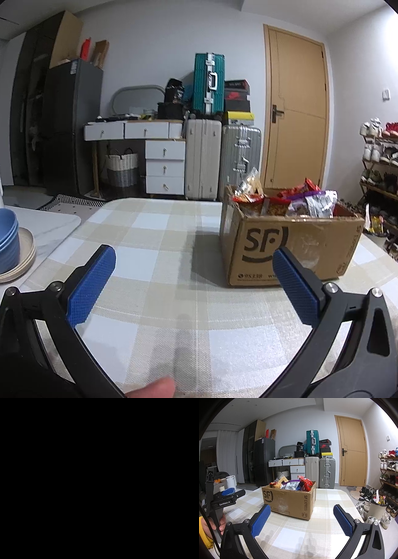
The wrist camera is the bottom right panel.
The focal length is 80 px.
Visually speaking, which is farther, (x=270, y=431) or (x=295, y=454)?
(x=270, y=431)

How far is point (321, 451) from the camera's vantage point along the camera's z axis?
1.676 m

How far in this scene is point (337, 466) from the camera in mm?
2048

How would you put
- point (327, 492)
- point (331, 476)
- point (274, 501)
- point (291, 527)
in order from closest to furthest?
point (291, 527) < point (274, 501) < point (327, 492) < point (331, 476)

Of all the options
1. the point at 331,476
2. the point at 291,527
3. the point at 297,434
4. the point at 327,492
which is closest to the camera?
the point at 291,527

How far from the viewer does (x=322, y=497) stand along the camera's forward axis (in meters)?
0.425

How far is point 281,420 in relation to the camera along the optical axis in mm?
1974

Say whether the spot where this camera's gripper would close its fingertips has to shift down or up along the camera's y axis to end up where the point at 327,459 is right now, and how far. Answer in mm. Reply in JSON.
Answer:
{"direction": "up", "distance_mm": 554}

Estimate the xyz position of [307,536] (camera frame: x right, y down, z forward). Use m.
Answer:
(0.015, 0.150, 0.179)

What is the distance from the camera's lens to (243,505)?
1.021 ft

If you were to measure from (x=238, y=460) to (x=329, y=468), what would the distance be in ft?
11.252

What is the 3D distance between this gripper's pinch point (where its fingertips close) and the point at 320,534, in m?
0.136

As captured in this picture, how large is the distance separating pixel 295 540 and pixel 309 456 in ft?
5.699

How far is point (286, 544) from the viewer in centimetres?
15.0

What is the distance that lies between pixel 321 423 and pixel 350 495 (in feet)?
7.346

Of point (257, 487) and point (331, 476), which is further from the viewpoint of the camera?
point (257, 487)

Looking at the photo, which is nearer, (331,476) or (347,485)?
(331,476)

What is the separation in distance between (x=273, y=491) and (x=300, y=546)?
200 millimetres

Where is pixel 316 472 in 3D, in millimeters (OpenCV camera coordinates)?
(332, -253, 1674)

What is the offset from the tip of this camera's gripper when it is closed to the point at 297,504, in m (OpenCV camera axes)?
(-0.016, 0.029, 0.112)

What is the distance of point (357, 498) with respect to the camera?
124.7cm

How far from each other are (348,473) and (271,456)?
7.949 ft

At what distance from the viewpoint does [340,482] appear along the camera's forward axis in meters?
2.139

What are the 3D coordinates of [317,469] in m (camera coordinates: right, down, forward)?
(0.352, -0.312, 1.652)

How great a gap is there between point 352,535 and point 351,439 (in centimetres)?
271.0

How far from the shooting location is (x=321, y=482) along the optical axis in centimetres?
168.6

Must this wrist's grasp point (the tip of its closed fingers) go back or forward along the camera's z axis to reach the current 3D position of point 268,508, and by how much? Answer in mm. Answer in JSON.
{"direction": "back", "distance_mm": 33}
